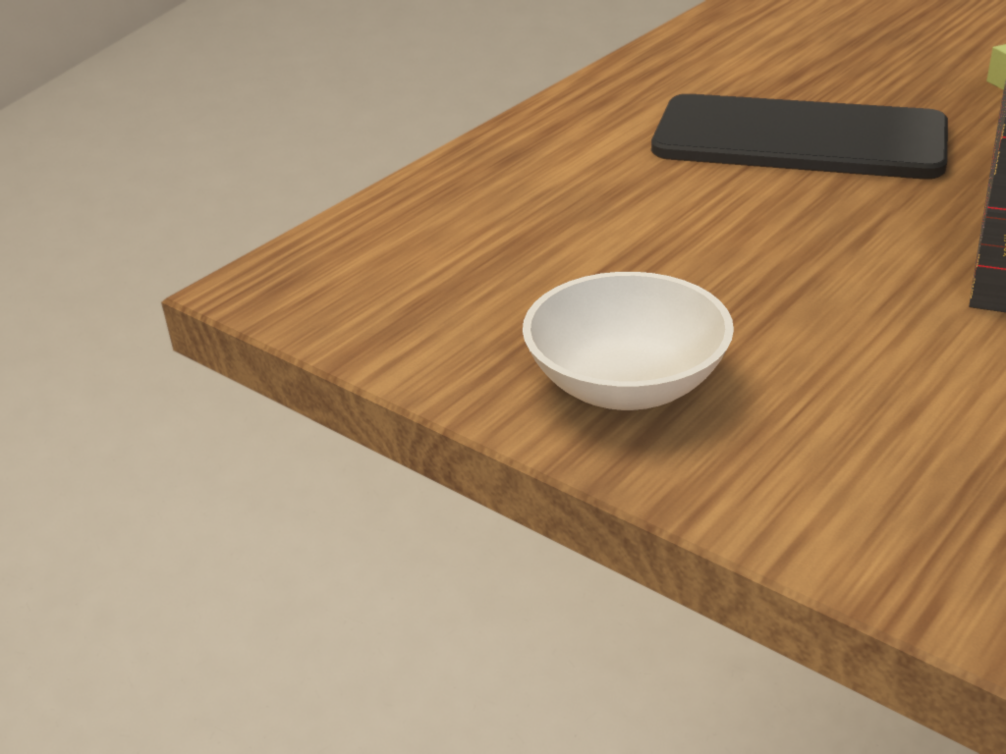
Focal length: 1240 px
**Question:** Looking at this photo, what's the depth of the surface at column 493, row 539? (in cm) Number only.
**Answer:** 151.1

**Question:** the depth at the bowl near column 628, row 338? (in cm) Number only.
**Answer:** 49.3

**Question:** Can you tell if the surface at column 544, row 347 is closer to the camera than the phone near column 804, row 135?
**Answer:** yes

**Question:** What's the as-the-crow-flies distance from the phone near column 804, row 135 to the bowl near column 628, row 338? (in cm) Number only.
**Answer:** 20.2

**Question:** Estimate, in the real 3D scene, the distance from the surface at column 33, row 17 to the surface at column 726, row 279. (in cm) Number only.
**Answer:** 262.0

